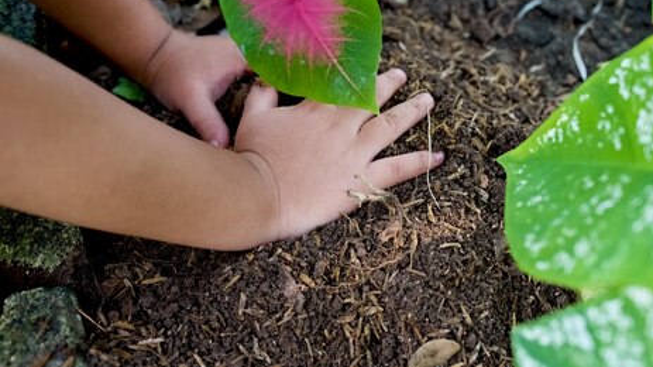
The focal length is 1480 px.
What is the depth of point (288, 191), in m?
0.784
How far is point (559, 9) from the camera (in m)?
0.968
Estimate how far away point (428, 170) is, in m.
0.797
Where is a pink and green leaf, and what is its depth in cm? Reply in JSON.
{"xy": [306, 17], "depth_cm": 79.0}
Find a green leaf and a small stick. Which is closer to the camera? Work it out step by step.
Green leaf: at (652, 164), depth: about 62.9 cm
Small stick: at (429, 157), depth: about 79.9 cm
Compare the depths: 62.9 < 79.9
Closer to the camera: green leaf
